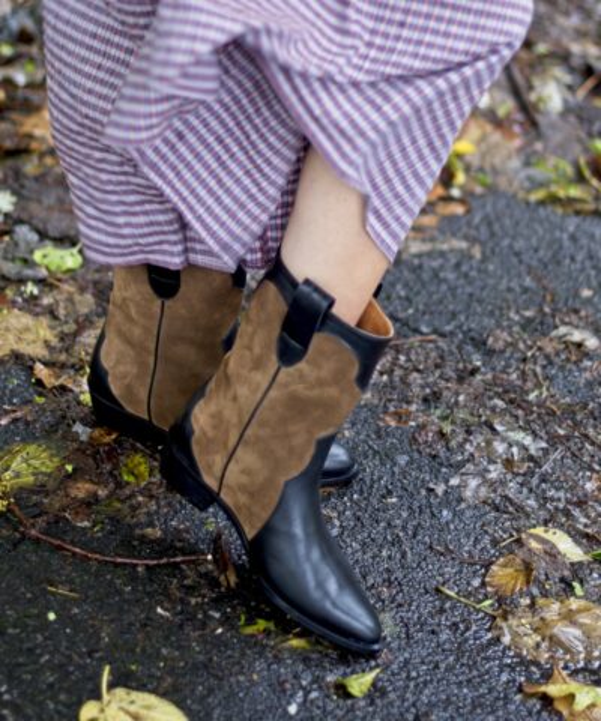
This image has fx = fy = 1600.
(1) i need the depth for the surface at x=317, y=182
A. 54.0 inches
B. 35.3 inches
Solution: A
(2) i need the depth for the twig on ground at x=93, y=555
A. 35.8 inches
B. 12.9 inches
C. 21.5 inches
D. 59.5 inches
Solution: D
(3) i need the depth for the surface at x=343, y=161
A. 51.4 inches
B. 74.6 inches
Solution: A
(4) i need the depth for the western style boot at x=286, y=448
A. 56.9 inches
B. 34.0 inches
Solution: A
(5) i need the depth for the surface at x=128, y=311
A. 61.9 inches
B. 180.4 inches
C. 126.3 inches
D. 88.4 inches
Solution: A
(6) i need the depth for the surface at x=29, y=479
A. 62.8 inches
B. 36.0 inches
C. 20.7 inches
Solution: A
